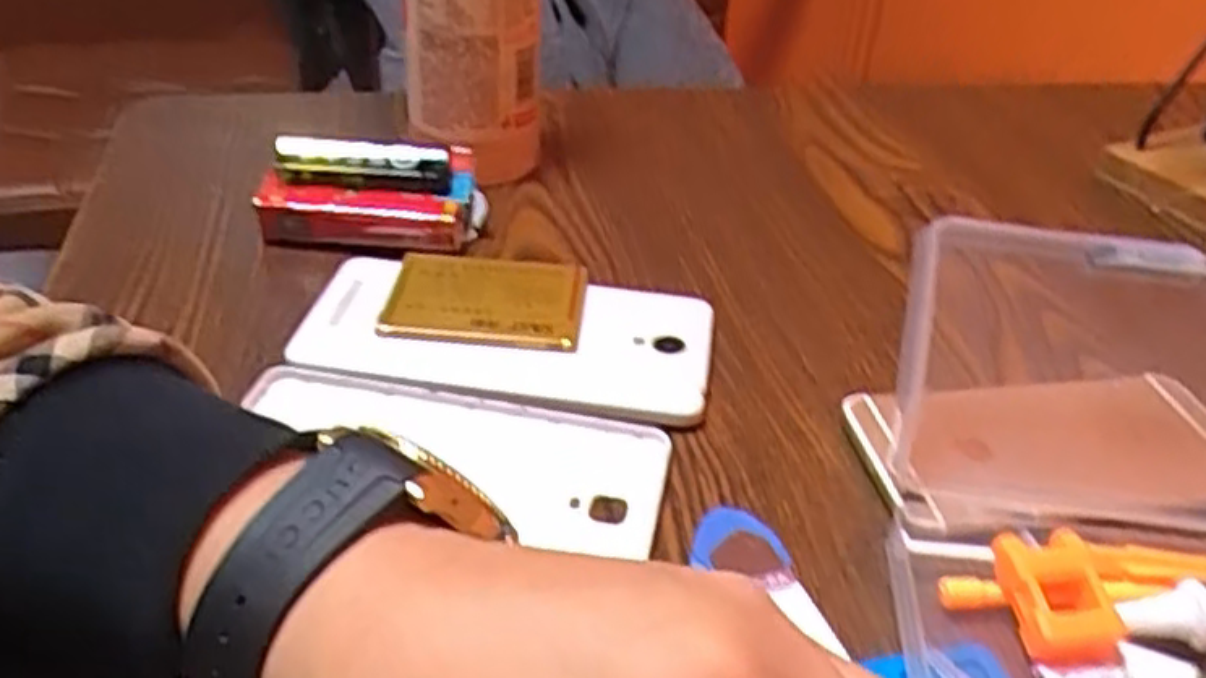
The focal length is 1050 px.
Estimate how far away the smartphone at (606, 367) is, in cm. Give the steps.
Edges: (307, 311), (709, 368)
True size parallel to the image plane ≈ 15.3 cm
Apparent size = √((709 - 307)² + (368 - 311)²) = 406 px
Depth = focal length × true size / apparent size = 1050 × 15.3 / 406 = 39.6 cm
